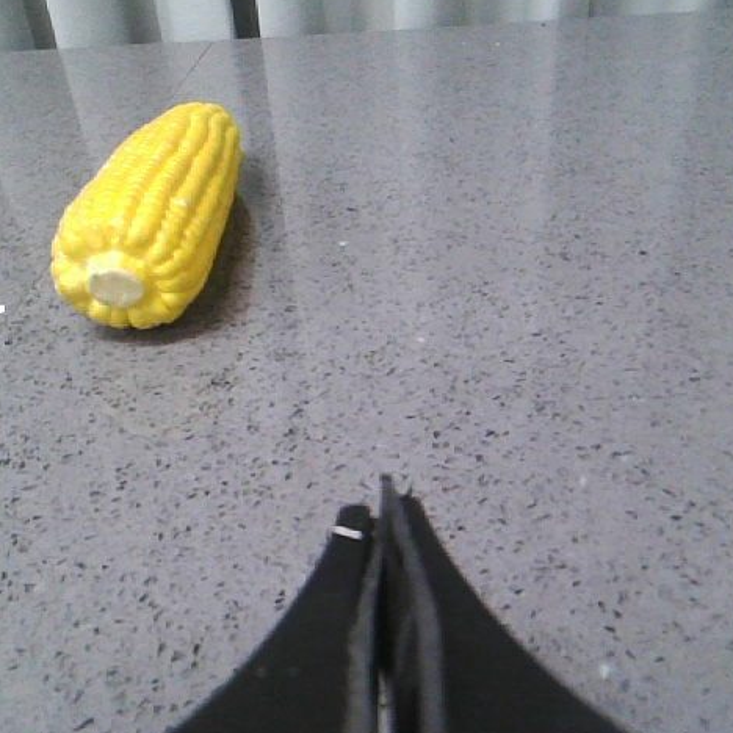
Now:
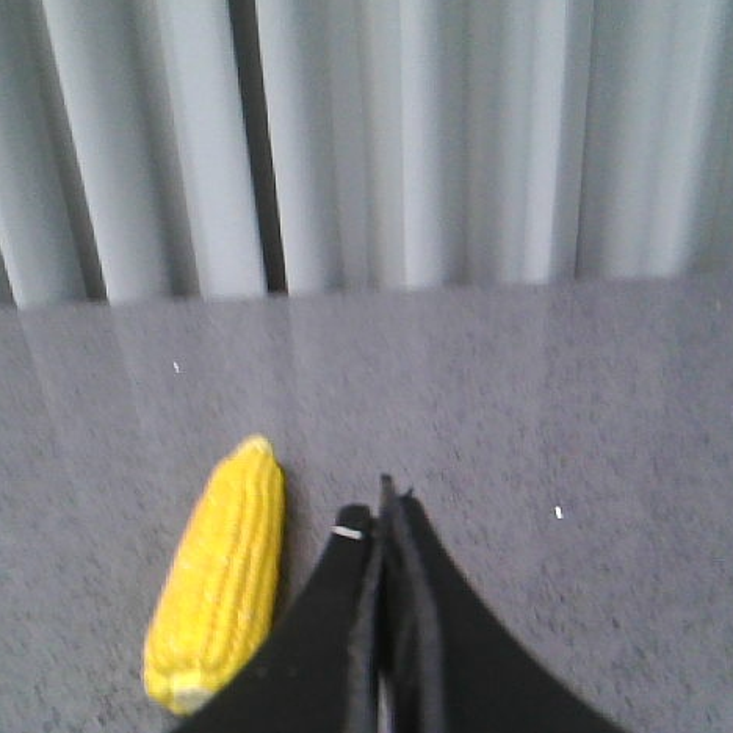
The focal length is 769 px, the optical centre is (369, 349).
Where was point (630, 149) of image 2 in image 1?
out of view
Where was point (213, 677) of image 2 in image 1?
[138, 258]
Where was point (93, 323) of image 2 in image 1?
[37, 62]
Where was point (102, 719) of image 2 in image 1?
[10, 342]
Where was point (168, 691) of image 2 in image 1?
[82, 284]
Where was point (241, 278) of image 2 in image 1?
[206, 18]
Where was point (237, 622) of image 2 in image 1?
[168, 205]
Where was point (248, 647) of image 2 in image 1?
[183, 236]
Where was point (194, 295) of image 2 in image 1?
[155, 41]
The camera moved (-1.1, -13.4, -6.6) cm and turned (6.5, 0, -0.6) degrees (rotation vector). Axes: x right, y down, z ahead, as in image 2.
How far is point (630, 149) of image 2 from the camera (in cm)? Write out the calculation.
Match in image 1: out of view, so can't triangulate
Depth by eye ≈ 70.8 cm
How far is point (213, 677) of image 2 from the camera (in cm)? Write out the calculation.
Match in image 1: (138, 258)
Lens distortion: small
With the camera's turn undone = (138, 258) rotated by (-6.5, 0, 0.6) degrees = (140, 343)
Parallax in y = 343 - 677 = -334 px
Pixels from centre = 343 - 349 = -6 px
Depth = (focal length × move down - pixels from centre × move ahead) / parallax = (769 × (-13.4) - (-6) × (-6.6)) / (-334) = (-10304.6 - 39.6) / (-334) = -10344.2 / (-334) = 31.0 cm
